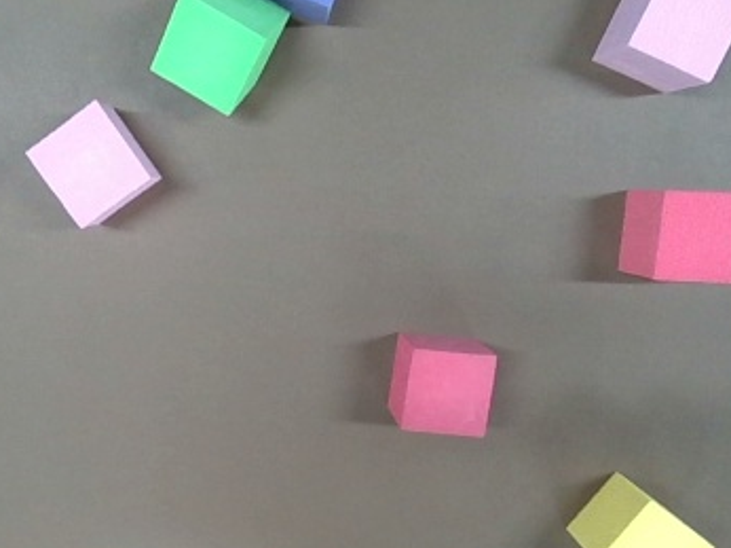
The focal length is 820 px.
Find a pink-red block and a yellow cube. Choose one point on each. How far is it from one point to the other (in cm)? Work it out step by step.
Pink-red block: at (442, 375), depth ≈ 56.8 cm
Yellow cube: at (626, 530), depth ≈ 58.4 cm
Offset in the image plane ≈ 17.6 cm
Depth offset = 58.4 − 56.8 = 1.6 cm
Distance = √(offset in the image plane² + depth offset²) = √(17.6² + 1.6²) = 17.7 cm
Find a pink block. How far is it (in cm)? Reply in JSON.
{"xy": [677, 22], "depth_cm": 51.9}
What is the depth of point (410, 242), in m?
0.611
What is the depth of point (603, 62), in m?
0.583
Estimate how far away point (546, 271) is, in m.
0.612
